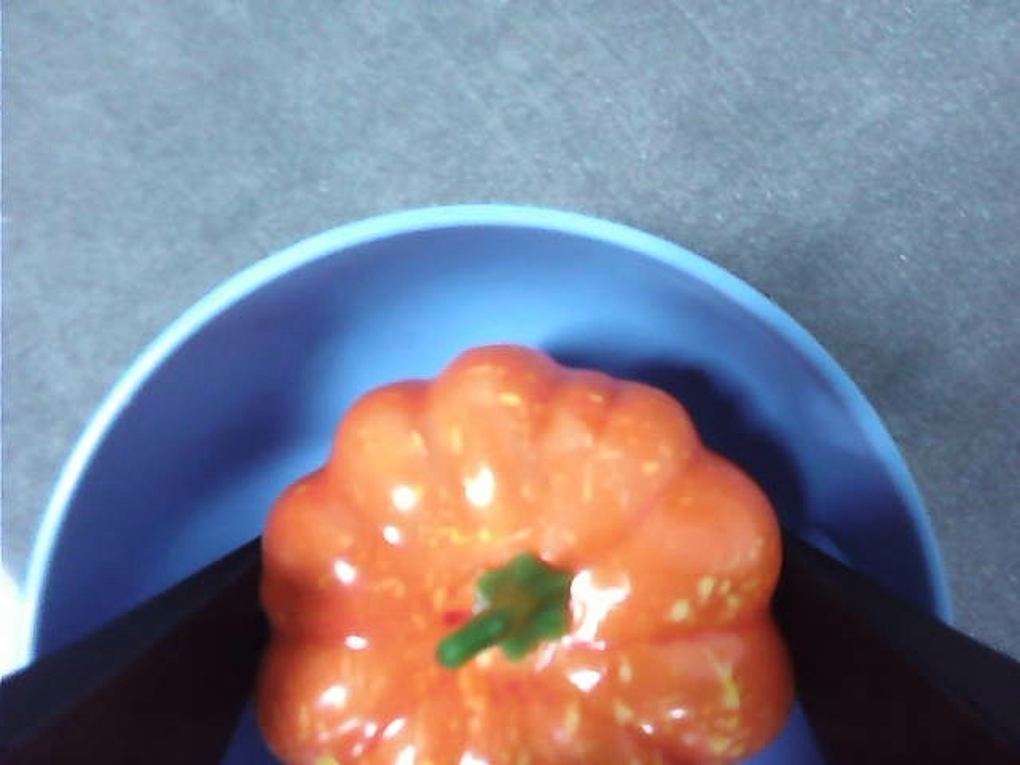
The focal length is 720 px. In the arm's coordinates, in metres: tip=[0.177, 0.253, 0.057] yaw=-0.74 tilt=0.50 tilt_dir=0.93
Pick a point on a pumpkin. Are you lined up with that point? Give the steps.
Pumpkin: at (525, 600)
Going straight down, the gripper lands at: (528, 552)
Gap right in the image ~ 0.001 m
Gap up in the image ~ -0.002 m
Image right, in the arm's axes = (cos(yaw), sin(yaw)) = (cos(-0.74), sin(-0.74)) = (0.738, -0.674)
Image up, in the arm's axes = (-sin(yaw), cos(yaw)) = (0.674, 0.738)
Move = gap right * image right + gap up * image up = 0.001 * (0.738, -0.674) + (-0.002) * (0.674, 0.738) = (-0.001, -0.002) m
Target = tip + move = (0.177, 0.253) + (-0.001, -0.002) = (0.176, 0.251) m
Distance to move = sqrt((-0.001)**2 + (-0.002)**2) = 0.002 m
Lined up (within 0.02 m)? 0.002 < 0.02, so yes
